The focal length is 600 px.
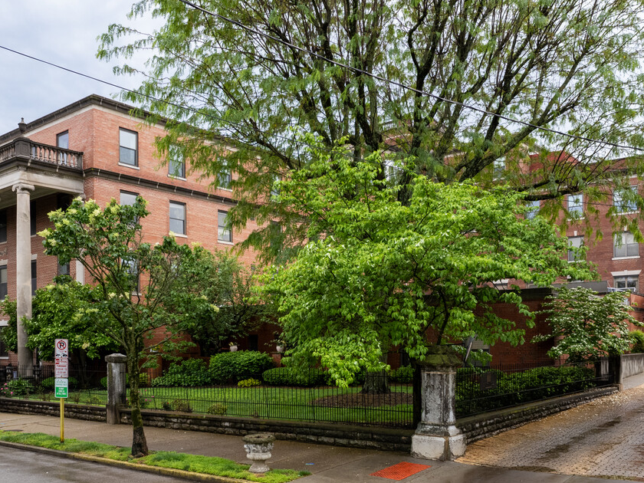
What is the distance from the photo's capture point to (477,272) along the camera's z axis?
1065 cm

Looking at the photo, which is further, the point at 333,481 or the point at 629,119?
the point at 629,119

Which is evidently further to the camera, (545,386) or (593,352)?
(593,352)

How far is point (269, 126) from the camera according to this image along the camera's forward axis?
17190mm

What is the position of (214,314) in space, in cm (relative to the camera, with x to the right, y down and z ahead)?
(-445, 303, 2479)

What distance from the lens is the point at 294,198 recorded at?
43.0 feet

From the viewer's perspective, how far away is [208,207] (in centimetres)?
3582

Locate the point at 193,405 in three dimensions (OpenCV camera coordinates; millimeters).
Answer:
(-3780, 4843, 17627)

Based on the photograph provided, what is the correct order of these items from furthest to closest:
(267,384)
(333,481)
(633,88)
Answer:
(267,384) > (633,88) > (333,481)

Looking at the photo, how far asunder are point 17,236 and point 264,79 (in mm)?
20501

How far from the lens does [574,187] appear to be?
56.0ft

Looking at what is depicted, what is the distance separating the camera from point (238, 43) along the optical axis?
1639cm

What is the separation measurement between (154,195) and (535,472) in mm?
26683

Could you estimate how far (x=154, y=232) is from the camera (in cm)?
3213

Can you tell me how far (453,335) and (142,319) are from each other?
6.91m

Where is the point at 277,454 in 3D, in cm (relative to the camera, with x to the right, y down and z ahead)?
(-95, 453, 1273)

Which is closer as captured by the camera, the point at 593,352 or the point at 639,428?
the point at 639,428

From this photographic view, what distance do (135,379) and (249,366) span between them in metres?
9.75

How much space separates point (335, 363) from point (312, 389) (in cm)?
532

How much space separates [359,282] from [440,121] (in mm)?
8210

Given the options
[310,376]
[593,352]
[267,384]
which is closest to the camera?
[310,376]

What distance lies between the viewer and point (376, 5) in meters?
16.3

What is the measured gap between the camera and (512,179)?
61.1 ft
